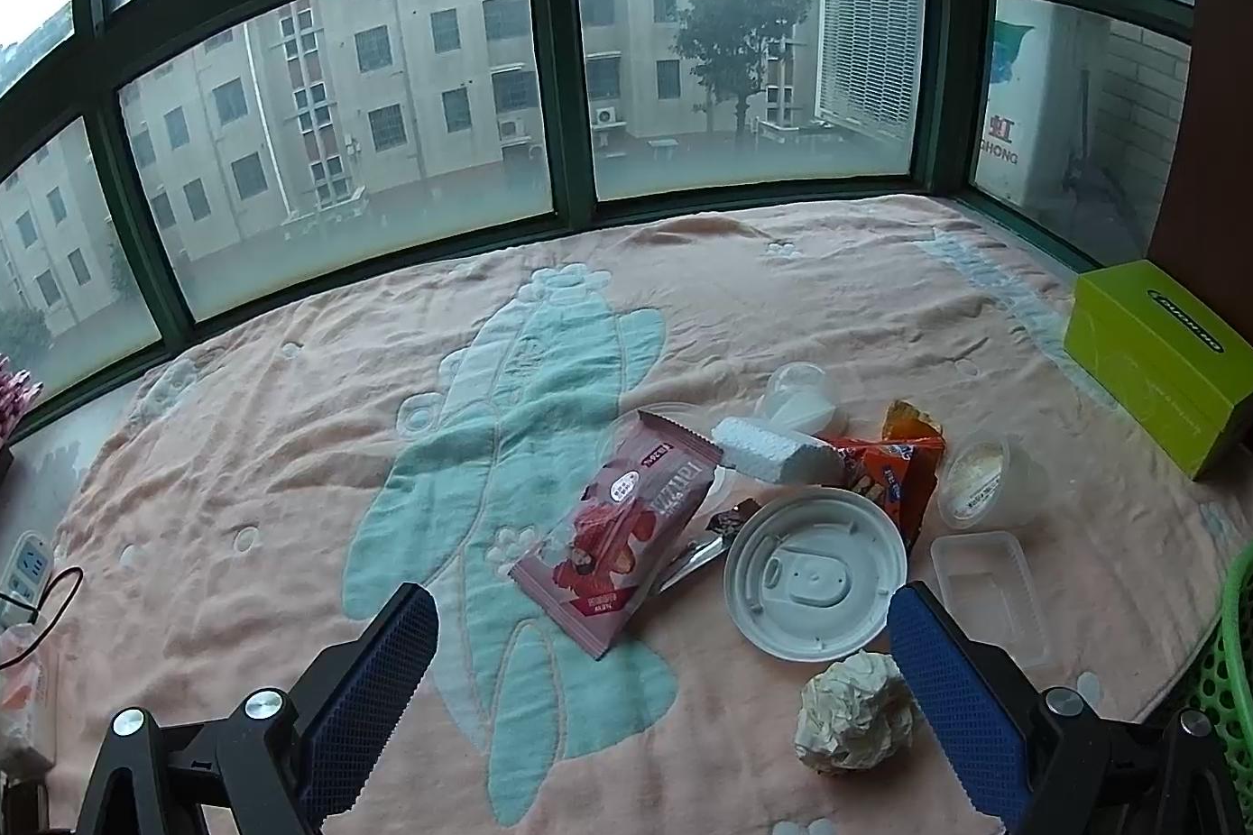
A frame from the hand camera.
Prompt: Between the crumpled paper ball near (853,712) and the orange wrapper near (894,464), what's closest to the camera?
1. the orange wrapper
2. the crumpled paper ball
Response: 2.

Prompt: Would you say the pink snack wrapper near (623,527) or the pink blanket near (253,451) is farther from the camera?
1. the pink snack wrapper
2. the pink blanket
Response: 2.

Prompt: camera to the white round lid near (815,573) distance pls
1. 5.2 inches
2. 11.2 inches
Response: 2.

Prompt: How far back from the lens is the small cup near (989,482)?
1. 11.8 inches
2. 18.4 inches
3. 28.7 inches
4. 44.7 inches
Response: 1.

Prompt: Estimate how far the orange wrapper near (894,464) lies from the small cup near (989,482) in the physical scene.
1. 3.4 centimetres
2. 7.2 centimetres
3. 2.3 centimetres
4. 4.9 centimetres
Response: 2.

